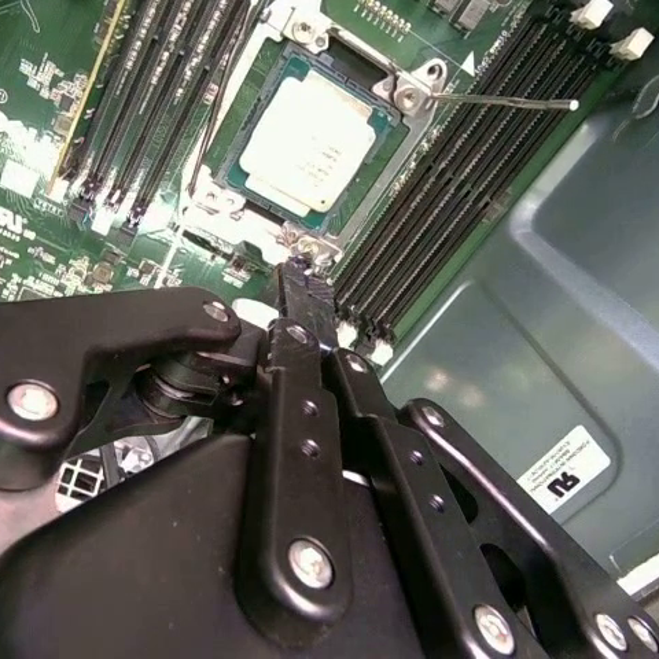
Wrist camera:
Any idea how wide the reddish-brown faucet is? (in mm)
Can't see any reddish-brown faucet.
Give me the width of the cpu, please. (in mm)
Around 43 millimetres.
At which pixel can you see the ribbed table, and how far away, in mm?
Can't see any ribbed table.
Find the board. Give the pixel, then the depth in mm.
(24,192), 222 millimetres
